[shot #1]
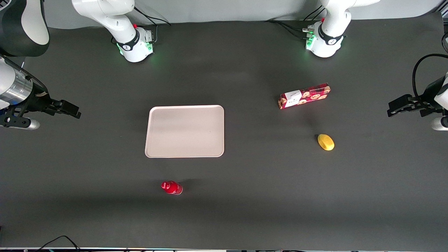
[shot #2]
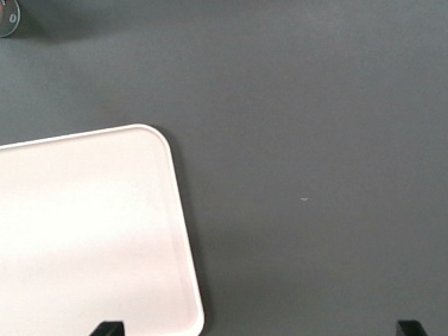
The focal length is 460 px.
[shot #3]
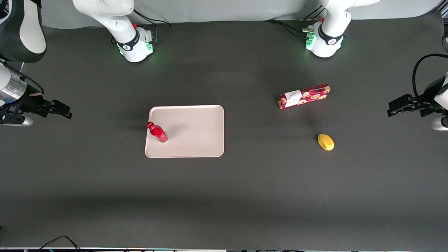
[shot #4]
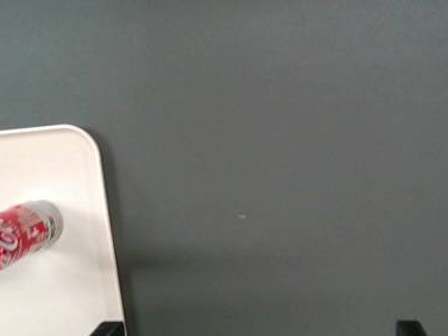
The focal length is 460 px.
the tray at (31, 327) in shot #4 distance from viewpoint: 21.1 inches
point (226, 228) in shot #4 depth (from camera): 19.5 inches
